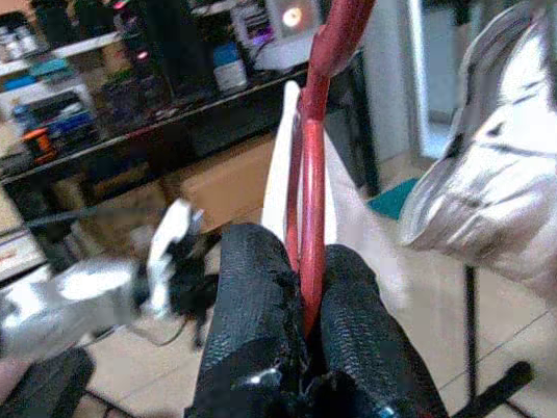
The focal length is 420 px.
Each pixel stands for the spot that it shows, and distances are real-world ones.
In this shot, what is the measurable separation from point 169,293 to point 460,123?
513mm

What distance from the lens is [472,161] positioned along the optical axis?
1.764 feet

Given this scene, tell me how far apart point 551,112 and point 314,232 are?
531 mm

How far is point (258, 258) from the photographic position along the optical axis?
7.5 cm

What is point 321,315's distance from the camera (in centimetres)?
6.9

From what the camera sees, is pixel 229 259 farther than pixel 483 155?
No

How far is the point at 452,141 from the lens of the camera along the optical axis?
2.156ft

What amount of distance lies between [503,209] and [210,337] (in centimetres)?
54.6

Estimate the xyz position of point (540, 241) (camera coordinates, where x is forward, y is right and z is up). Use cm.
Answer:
(52.9, 32.6, -4.1)

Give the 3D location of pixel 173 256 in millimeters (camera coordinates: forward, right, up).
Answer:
(365, -94, -42)

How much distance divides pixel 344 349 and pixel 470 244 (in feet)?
1.963

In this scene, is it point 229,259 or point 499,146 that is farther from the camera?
point 499,146

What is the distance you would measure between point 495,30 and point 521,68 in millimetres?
104

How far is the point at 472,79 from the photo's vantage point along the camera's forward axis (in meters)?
0.631

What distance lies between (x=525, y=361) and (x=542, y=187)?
0.734 m

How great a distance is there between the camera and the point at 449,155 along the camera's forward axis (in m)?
0.667

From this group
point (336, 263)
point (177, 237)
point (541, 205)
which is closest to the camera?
point (336, 263)

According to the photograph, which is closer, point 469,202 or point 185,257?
point 185,257

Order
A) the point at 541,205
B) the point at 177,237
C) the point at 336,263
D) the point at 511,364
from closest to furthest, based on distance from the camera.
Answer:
the point at 336,263 < the point at 177,237 < the point at 541,205 < the point at 511,364

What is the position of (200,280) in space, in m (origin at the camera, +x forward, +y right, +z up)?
(0.377, -0.072, -0.065)

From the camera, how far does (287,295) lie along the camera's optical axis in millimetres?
66

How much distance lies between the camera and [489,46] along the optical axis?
2.038 ft

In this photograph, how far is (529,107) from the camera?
0.505 meters
